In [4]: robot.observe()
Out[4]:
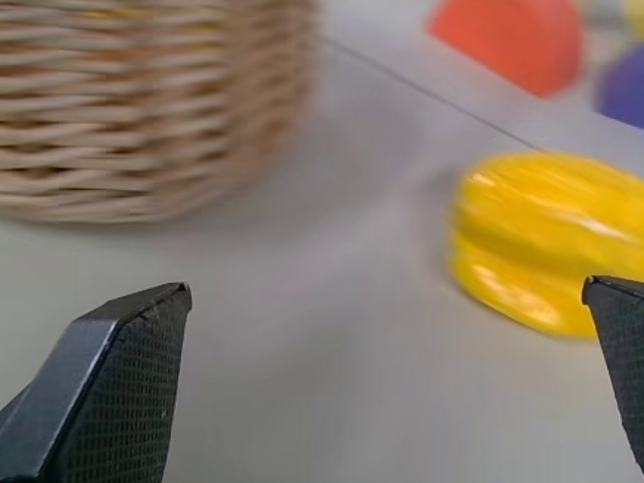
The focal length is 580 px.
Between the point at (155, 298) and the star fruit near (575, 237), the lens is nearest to the point at (155, 298).
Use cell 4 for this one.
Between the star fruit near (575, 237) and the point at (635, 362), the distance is 11.6 centimeters.
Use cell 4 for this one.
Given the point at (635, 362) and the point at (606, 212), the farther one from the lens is the point at (606, 212).
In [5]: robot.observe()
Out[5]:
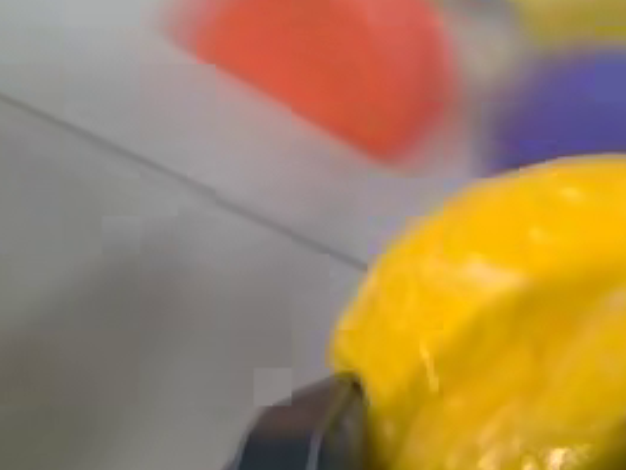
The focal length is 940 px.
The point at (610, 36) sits 42.7 centimeters from the camera.
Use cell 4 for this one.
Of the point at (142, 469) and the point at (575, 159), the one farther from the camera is the point at (575, 159).
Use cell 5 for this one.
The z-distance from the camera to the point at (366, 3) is 32.8 centimeters.
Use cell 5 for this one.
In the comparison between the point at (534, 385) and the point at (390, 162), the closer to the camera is the point at (534, 385).
